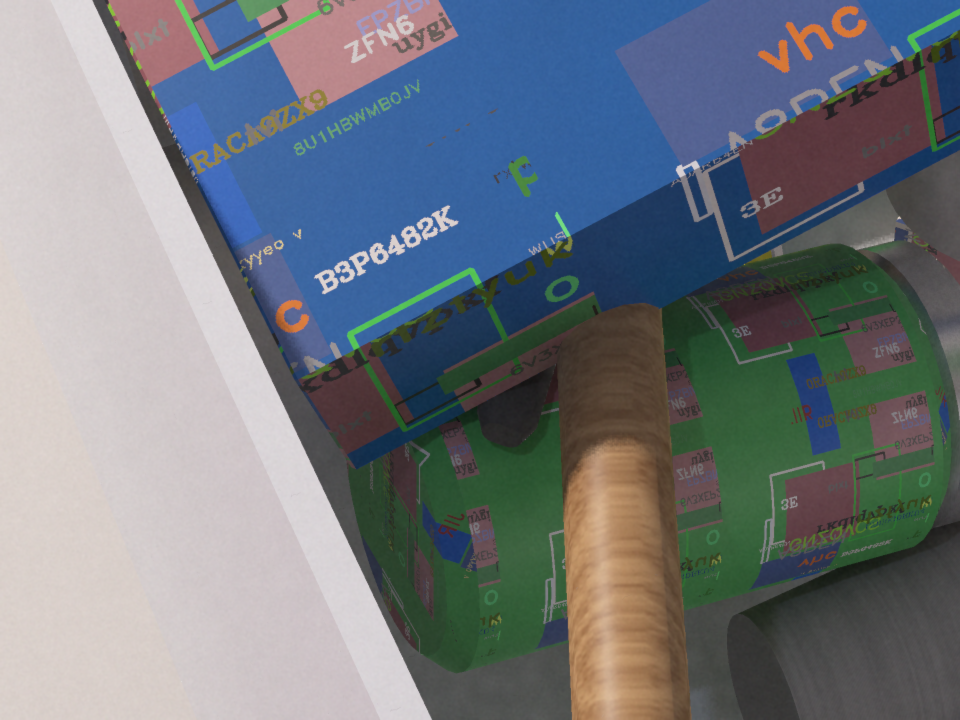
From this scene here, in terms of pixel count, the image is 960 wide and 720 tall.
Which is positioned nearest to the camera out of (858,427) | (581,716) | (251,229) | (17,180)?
(581,716)

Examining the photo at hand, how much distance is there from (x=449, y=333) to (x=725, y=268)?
74 millimetres

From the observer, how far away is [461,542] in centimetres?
75.8

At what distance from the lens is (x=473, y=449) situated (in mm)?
760

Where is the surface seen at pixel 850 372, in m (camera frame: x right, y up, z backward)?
(0.090, -0.003, -0.789)

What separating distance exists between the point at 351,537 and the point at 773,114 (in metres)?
0.260

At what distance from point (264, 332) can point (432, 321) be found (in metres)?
0.275

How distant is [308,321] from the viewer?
71.0cm

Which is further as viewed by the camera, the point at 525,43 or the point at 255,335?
the point at 255,335

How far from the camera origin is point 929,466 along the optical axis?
79.8cm

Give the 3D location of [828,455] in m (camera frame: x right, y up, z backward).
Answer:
(0.085, -0.023, -0.786)

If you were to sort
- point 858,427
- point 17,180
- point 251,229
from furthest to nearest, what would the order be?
point 17,180
point 858,427
point 251,229

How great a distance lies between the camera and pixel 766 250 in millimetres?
753

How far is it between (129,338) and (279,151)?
0.086m

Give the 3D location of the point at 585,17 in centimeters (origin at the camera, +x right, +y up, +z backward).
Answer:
(2.4, 7.7, -72.6)

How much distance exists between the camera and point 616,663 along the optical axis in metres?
0.672

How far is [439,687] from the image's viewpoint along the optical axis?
2.904ft

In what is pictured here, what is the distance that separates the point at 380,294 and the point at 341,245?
0.051ft

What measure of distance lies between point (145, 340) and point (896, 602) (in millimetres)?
203

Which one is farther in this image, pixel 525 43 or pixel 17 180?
pixel 17 180

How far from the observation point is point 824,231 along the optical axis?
1.002 m

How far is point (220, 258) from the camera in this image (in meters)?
1.001
